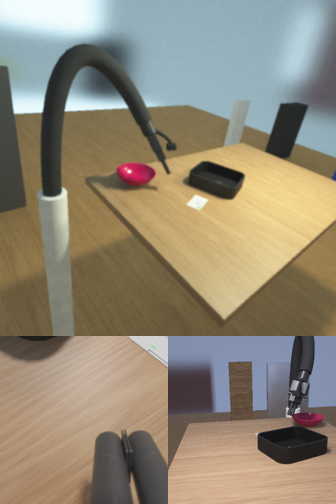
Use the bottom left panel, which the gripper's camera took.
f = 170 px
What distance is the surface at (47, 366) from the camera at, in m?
0.164 m
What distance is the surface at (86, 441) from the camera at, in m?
0.157 m
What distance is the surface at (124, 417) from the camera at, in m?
0.163 m
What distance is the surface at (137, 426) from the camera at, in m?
0.163 m
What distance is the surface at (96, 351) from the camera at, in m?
0.170 m
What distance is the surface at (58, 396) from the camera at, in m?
0.161 m
